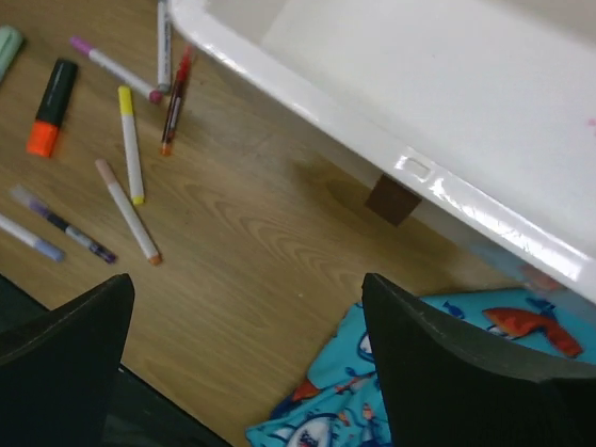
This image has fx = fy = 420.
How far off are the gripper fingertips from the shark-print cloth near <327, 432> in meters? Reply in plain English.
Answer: 0.252 m in a straight line.
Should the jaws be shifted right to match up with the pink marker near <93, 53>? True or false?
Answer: false
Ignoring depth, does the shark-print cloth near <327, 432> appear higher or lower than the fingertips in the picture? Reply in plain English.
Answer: In the picture, the shark-print cloth near <327, 432> appears lower than the fingertips.
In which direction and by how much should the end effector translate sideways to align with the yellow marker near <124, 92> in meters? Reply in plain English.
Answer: Should be 0.134 m left.
